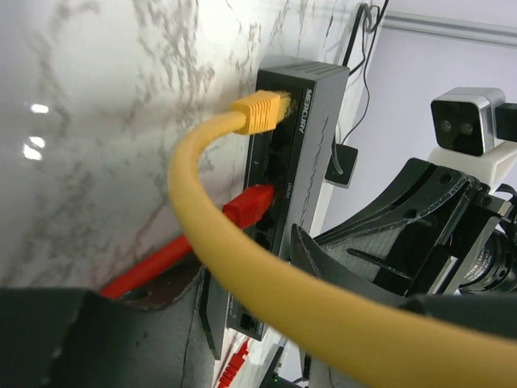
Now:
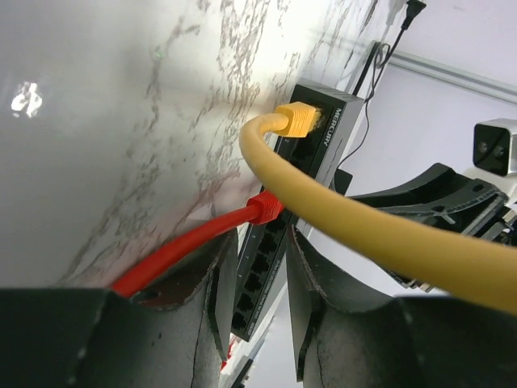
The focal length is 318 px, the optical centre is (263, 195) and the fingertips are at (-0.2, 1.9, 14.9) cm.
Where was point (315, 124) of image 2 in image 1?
[285, 110]
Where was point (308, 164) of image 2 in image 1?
[286, 155]
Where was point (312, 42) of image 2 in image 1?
[274, 10]
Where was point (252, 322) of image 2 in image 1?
[260, 322]
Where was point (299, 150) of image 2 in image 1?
[275, 140]
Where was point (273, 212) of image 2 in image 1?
[254, 215]
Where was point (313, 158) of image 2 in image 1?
[290, 149]
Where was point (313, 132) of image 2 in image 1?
[285, 119]
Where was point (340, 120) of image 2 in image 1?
[312, 102]
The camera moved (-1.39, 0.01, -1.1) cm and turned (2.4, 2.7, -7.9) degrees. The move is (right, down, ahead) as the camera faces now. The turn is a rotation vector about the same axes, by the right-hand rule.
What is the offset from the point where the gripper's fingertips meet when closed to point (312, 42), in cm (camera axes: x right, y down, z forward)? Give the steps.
Same point in image 1: (274, 10)
Lens distortion: small
Corrected for the turn = (274, 10) rotated by (-2.4, -2.7, 7.9) degrees = (283, 30)
Parallax in x = 283 - 312 = -29 px
Pixels from centre = 283 - 263 = 20 px
Depth = (focal length * move right - pixels from centre * move ahead) / parallax = (318 * (-1.39) - 20 * (-1.1)) / (-29) = (-442.02 - (-22)) / (-29) = -420.02 / (-29) = 14.5 cm
Right of the camera = (x - centre x) * depth / focal length = (312 - 263) * 14.5 / 318 = 2.2 cm
Down from the camera = (y - centre y) * depth / focal length = (42 - 195) * 14.5 / 318 = -7.0 cm
Offset = (right, down, depth) - fingertips = (2.2, -7.0, 14.5) - (-0.2, 1.9, 14.9) = (2.4, -8.9, -0.4) cm
Between the fingers? no
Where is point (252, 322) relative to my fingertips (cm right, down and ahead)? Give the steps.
Same point in image 1: (260, 322)
Lens distortion: small
Corrected for the turn = (260, 322) rotated by (-2.4, -2.7, 7.9) degrees = (226, 335)
Parallax in x = 226 - 252 = -26 px
Pixels from centre = 226 - 263 = -37 px
Depth = (focal length * move right - pixels from centre * move ahead) / parallax = (318 * (-1.39) - (-37) * (-1.1)) / (-26) = (-442.02 - 40.7) / (-26) = -482.72 / (-26) = 18.6 cm
Right of the camera = (x - centre x) * depth / focal length = (252 - 263) * 18.6 / 318 = -0.6 cm
Down from the camera = (y - centre y) * depth / focal length = (322 - 195) * 18.6 / 318 = 7.4 cm
Offset = (right, down, depth) - fingertips = (-0.6, 7.4, 18.6) - (-0.2, 1.9, 14.9) = (-0.4, 5.5, 3.7) cm
Between the fingers? no
